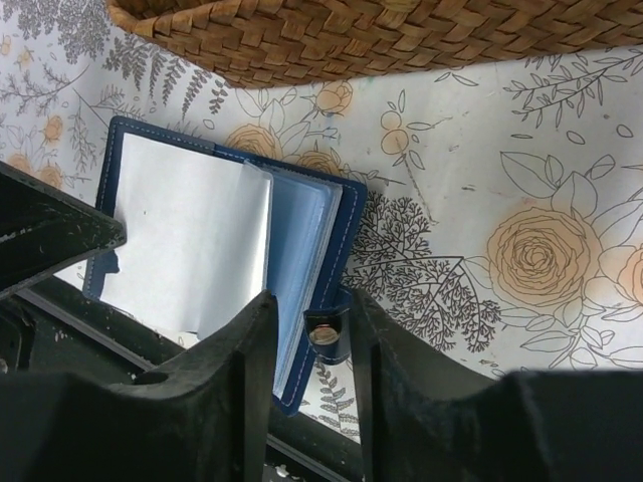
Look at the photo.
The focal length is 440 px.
> What distance separates the spot at (170,105) from the camera?
1) 41.8 centimeters
2) 25.7 centimeters
2) 25.7 centimeters
> Is the spot at (74,134) set back farther from the camera than the spot at (638,244)?
1) No
2) Yes
2) Yes
> how far between the spot at (454,282) and the spot at (232,76)
1) 23.5 centimeters
2) 14.1 centimeters
3) 5.0 centimeters
4) 8.4 centimeters
2) 14.1 centimeters
